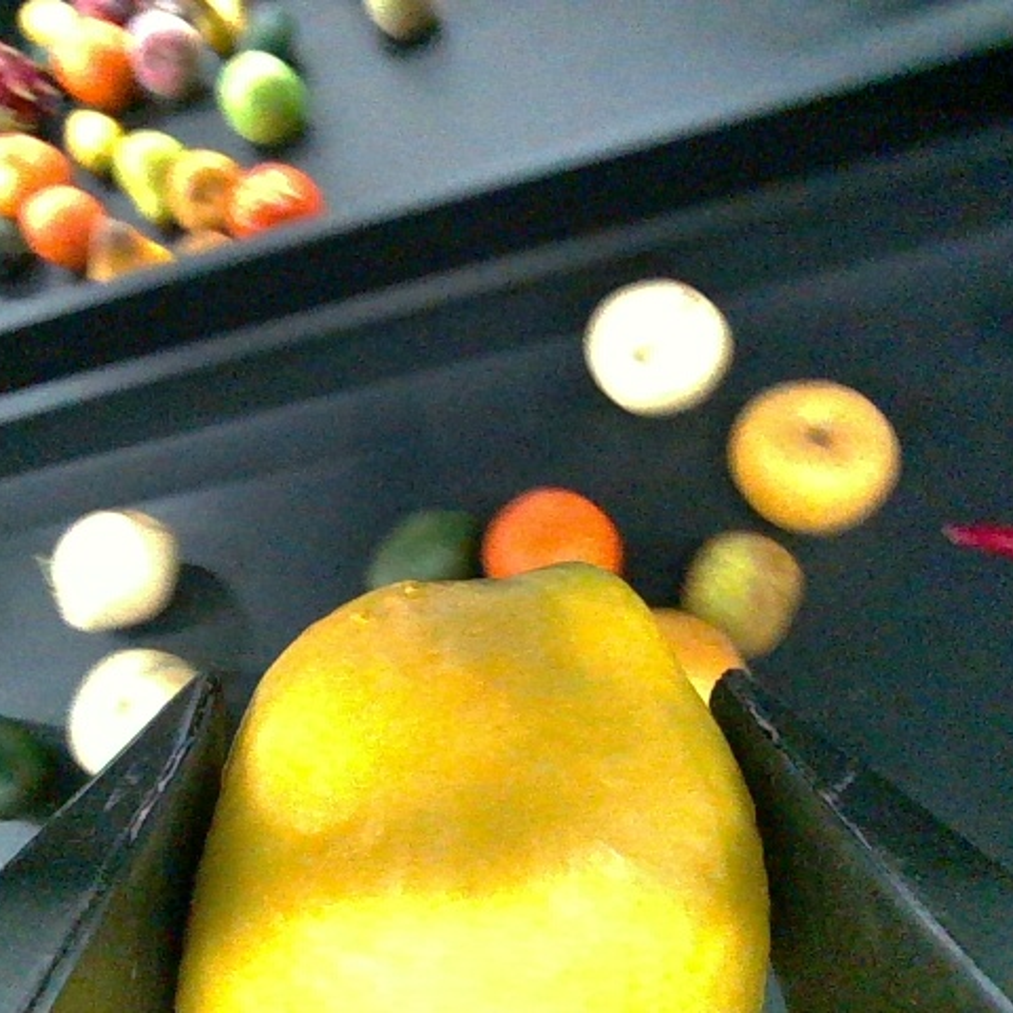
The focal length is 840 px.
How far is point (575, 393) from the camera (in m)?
0.568
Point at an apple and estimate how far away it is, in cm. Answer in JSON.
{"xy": [811, 454], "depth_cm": 44.0}
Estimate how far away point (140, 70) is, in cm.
87.1
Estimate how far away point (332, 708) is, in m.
0.082
